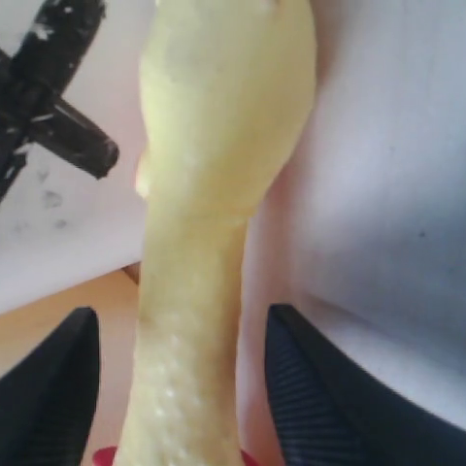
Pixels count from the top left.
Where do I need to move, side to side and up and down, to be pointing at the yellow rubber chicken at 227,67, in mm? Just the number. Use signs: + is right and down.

6, -68

